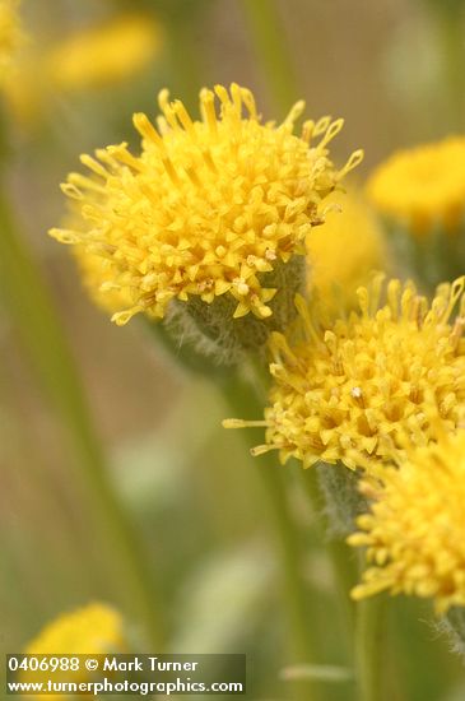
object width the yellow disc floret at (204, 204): 0.017 meters.
